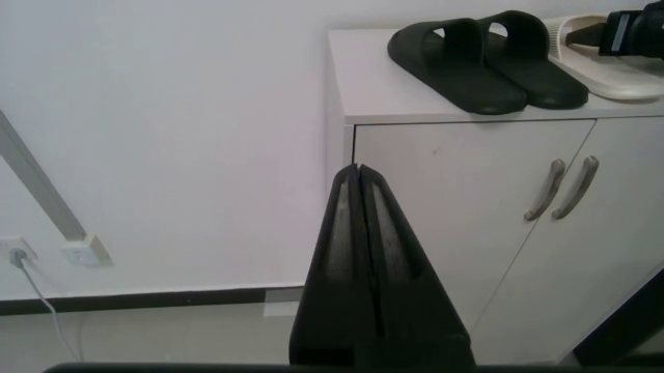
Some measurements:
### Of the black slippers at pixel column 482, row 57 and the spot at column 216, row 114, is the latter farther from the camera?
Yes

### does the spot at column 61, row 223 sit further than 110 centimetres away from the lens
No

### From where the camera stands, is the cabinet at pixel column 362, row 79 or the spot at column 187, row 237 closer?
The cabinet at pixel column 362, row 79

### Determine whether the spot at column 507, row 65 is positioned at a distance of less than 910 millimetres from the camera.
Yes

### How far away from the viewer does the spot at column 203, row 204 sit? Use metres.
Approx. 0.780 metres

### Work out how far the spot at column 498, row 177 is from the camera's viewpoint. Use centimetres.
Approx. 40.9 centimetres

